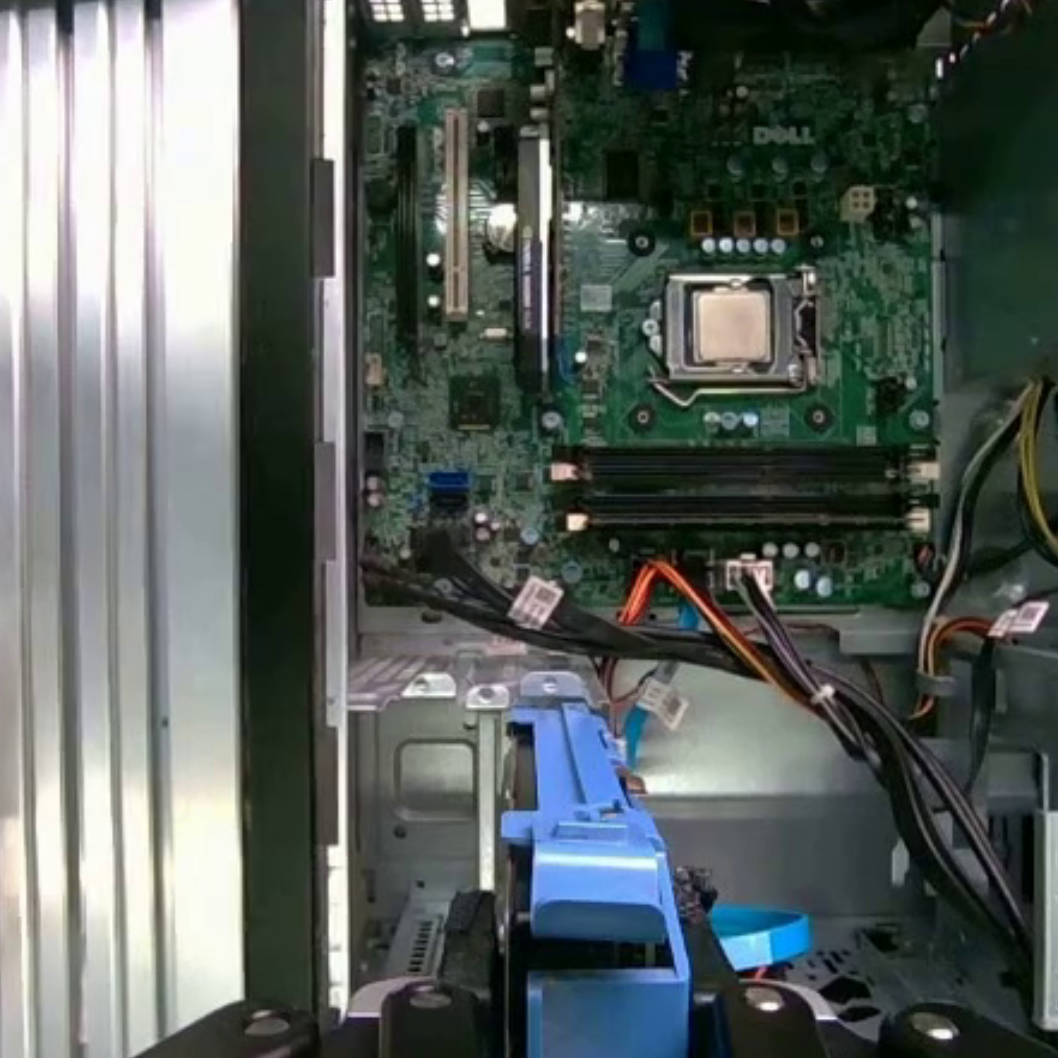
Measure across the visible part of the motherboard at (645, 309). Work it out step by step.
Physical span: about 24.2 cm
Edge pixels: (363, 309), (929, 309)
Span in pixels = 929 - 363 = 566 px
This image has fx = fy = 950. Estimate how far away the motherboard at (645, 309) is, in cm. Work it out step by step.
Distance = focal length * physical span / span in pixels = 950 * 24.2 / 566 = 40.6 cm
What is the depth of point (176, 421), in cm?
42.3
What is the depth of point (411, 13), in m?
0.386
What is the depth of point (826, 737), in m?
0.421
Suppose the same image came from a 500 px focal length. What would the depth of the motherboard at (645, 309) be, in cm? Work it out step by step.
Distance = focal length * physical span / span in pixels = 500 * 24.2 / 566 = 21.4 cm
